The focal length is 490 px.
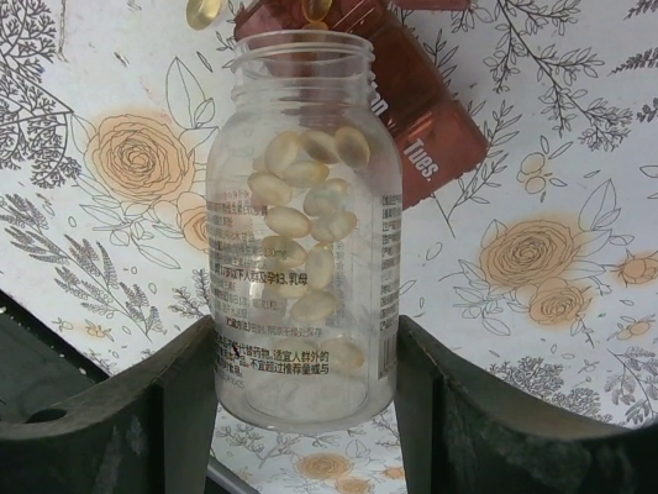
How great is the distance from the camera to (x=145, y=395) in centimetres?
8.2

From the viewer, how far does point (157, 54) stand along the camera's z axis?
0.533 feet

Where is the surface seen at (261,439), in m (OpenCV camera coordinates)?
(-0.046, 0.130, 0.322)

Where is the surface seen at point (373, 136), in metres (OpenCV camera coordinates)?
(0.010, -0.026, 0.116)

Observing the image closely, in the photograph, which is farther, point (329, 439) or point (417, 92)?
point (329, 439)

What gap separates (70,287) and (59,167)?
0.223ft

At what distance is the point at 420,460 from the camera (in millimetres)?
105

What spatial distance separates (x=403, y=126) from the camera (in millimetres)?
156

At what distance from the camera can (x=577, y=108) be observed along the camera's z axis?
0.18m

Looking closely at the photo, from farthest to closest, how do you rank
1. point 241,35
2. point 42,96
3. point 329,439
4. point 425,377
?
point 329,439 > point 42,96 > point 241,35 > point 425,377

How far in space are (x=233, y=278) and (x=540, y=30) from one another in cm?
13.0

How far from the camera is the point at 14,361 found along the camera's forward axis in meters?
0.26

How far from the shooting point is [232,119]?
0.12m

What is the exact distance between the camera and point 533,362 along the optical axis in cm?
27.5

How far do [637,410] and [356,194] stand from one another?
29.8 centimetres

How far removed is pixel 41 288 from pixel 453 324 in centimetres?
20.7

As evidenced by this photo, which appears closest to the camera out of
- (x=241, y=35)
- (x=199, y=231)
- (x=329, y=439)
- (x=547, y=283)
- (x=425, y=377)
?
(x=425, y=377)

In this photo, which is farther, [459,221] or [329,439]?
[329,439]

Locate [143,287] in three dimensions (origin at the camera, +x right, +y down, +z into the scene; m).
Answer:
(-0.090, 0.019, 0.230)

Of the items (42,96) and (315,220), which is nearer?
(315,220)

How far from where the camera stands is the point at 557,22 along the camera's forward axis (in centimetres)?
16.1

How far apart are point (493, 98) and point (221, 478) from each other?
318mm
